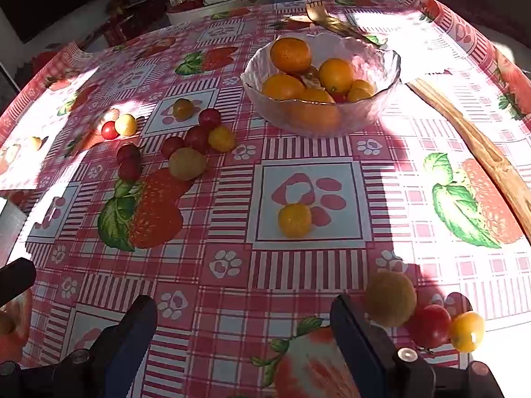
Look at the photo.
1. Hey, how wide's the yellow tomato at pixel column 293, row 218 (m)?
0.019 metres
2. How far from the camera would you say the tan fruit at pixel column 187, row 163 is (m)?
0.193 metres
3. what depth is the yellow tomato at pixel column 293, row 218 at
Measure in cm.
15.4 centimetres
